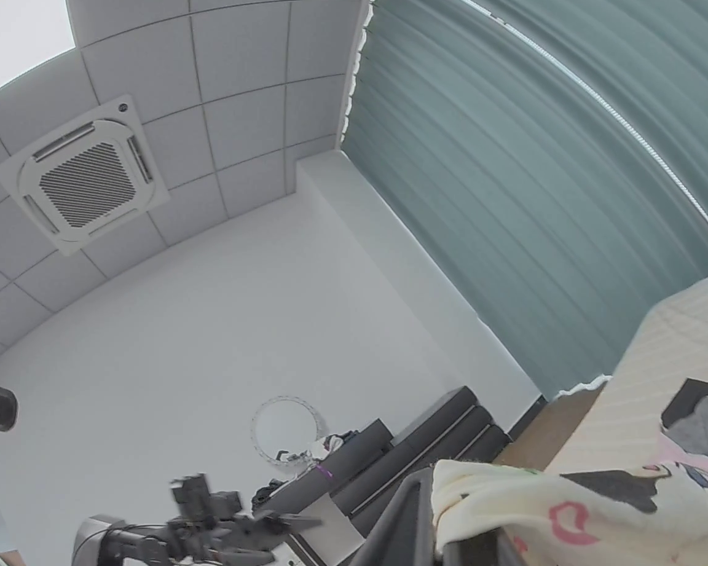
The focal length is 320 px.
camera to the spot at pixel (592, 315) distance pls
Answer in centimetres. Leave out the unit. 146.0
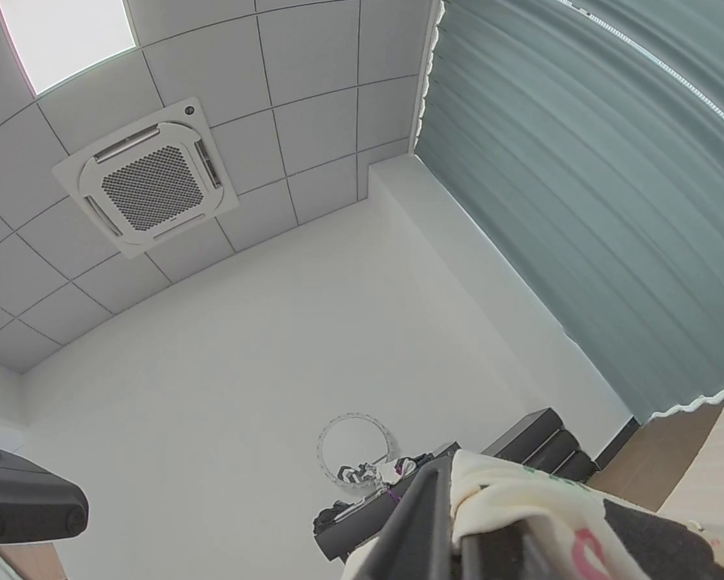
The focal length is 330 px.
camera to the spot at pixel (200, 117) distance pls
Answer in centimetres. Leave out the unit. 180.4
